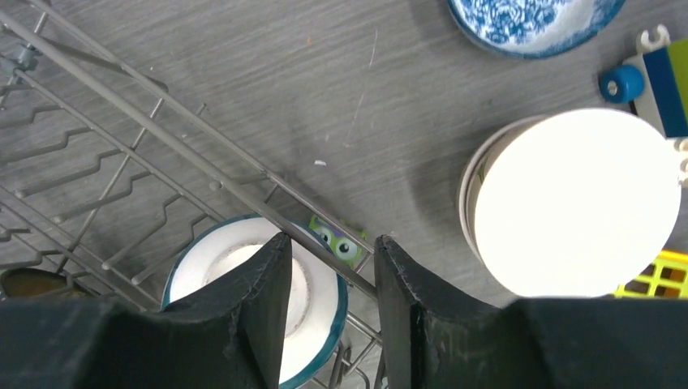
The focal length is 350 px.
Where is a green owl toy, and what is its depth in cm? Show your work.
Location: (347, 251)
Opposite edges: (310, 220), (358, 260)
Size in pixels = √((358 - 310)² + (260 - 220)²) = 62 px
True size ≈ 5.1 cm
Depth = focal length × true size / size in pixels = 350 × 5.1 / 62 = 28.8 cm
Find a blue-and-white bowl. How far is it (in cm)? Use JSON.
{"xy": [526, 28], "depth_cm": 26.1}
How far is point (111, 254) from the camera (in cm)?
32.2
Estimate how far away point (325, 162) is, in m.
0.30
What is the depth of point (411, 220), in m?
0.30
